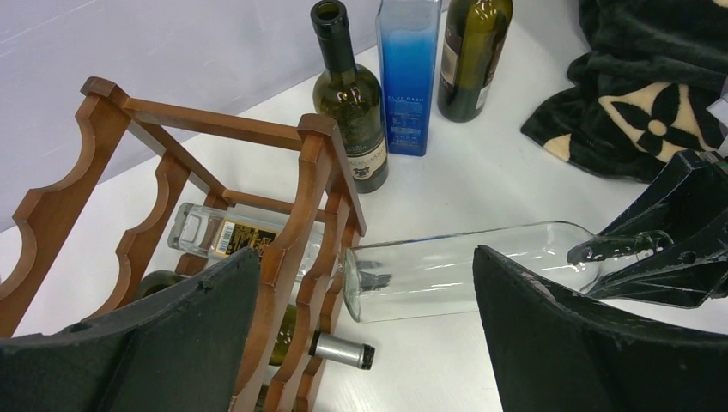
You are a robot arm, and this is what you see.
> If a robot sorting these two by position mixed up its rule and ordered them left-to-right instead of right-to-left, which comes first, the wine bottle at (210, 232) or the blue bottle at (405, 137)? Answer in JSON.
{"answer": "the wine bottle"}
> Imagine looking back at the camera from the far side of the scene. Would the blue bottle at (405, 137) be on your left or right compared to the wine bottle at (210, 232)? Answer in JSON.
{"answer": "left"}
